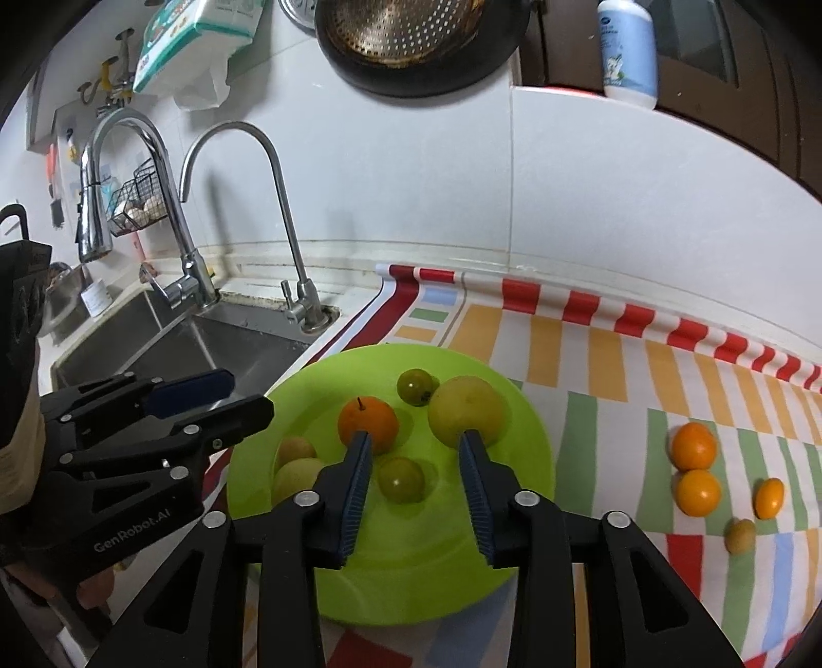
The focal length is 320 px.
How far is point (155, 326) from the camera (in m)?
0.462
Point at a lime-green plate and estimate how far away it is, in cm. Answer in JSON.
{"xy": [529, 472], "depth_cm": 17.9}
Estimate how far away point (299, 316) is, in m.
0.347
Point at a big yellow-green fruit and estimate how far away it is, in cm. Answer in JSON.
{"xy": [465, 408], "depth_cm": 18.7}
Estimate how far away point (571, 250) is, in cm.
29.7
